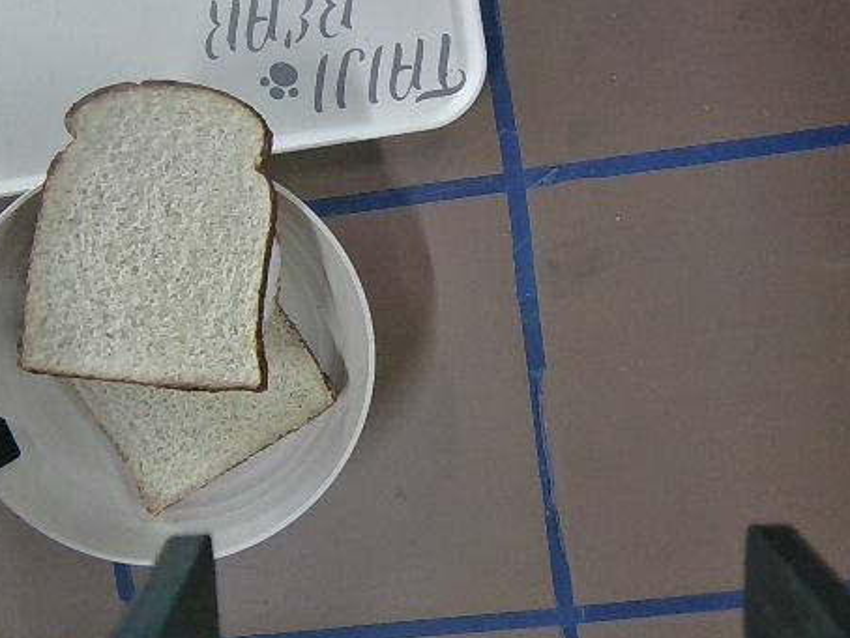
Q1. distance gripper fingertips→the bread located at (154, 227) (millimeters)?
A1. 258 mm

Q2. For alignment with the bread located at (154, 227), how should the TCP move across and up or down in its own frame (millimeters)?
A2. left: 124 mm, up: 37 mm

